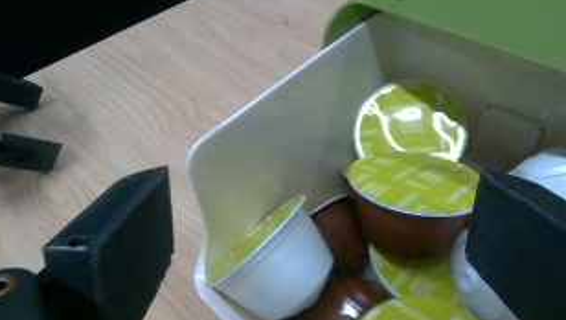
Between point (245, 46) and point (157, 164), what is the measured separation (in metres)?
0.17

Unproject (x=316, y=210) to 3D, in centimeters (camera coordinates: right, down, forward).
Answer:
(1.6, 2.4, 18.8)

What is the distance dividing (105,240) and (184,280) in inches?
6.85

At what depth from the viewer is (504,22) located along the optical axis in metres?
0.15

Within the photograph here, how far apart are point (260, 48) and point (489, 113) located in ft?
0.84

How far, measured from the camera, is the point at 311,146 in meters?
0.19

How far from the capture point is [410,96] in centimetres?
20.0

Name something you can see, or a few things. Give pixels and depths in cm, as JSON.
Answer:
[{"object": "white box wall", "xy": [260, 151], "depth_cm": 16.5}, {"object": "white-bodied capsule", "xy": [278, 262], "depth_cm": 13.9}]

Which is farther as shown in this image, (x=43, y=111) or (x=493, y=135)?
(x=43, y=111)

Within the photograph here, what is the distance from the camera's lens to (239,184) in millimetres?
165

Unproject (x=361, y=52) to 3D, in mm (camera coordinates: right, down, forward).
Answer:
(36, -49, 184)

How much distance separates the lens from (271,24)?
428mm

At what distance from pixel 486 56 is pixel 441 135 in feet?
0.13

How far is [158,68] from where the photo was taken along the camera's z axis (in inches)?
15.30

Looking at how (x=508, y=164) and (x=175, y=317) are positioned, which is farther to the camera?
(x=175, y=317)

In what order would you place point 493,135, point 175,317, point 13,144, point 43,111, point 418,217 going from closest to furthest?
point 418,217 → point 493,135 → point 175,317 → point 13,144 → point 43,111

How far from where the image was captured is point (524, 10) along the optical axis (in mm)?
159

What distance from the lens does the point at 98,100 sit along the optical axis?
362 millimetres
